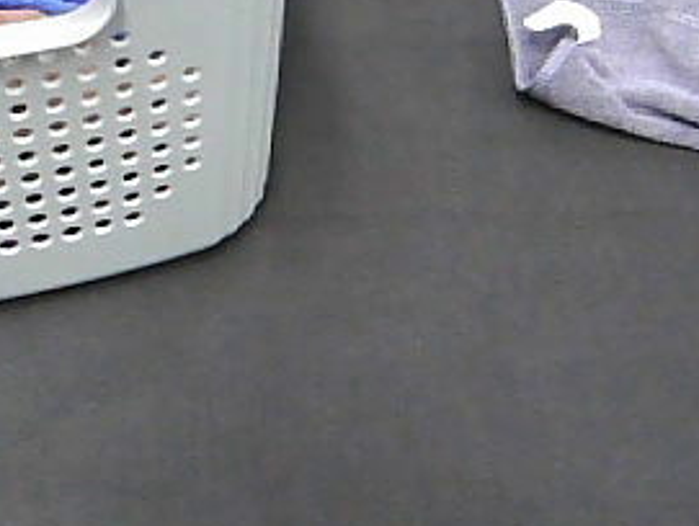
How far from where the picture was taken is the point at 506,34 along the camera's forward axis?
1.787 feet

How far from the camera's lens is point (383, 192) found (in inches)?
19.03

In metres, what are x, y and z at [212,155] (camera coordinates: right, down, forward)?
(-0.044, -0.035, 0.409)

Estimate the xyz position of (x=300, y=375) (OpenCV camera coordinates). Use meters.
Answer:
(-0.017, 0.038, 0.430)

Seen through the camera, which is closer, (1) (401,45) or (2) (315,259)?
(2) (315,259)

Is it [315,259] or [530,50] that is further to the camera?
[530,50]

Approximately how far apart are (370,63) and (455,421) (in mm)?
173

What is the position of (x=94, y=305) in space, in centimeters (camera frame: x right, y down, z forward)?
(-8.9, 1.5, 44.0)

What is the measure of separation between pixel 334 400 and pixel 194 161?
9.2 centimetres

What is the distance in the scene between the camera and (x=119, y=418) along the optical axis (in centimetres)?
41.3

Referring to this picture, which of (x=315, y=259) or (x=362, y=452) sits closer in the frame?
(x=362, y=452)

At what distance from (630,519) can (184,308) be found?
16.3 centimetres

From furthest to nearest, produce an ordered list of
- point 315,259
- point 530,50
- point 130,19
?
1. point 530,50
2. point 315,259
3. point 130,19

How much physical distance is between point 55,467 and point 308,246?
123 millimetres

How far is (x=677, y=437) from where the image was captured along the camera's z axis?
42.6cm

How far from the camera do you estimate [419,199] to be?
483 millimetres

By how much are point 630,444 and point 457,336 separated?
0.068m

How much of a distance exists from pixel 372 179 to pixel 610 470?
0.471ft

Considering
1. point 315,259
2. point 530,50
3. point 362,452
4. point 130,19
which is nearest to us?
point 130,19

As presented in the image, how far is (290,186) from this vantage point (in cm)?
48.2

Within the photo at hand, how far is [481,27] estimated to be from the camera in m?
0.547

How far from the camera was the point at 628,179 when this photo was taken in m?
0.497

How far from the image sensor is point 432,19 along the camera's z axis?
54.7 centimetres
